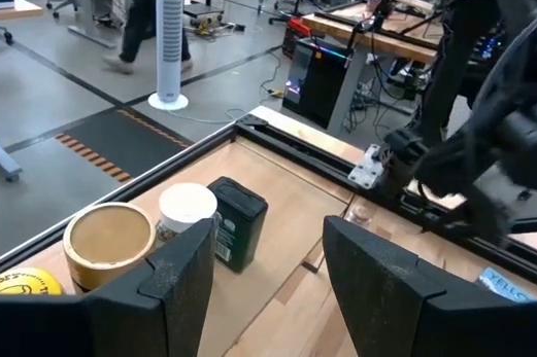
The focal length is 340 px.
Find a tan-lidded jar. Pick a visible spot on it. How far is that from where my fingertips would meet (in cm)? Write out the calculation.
Where the fingertips would meet: pixel (266, 232), depth ~ 11.0 cm
Tan-lidded jar: pixel (109, 240), depth ~ 22.5 cm
Ahead = object depth - fingertip depth = 22.5 - 11.0 = 11.5 cm
Right of the fingertips ~ -9.5 cm
Down from the fingertips ~ 2.5 cm
Distance = sqrt(ahead**2 + right**2 + down**2) = sqrt(11.5**2 + (-9.5)**2 + 2.5**2) = 15.1 cm
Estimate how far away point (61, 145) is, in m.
2.01
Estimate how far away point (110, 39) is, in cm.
359.7
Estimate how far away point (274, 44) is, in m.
4.19
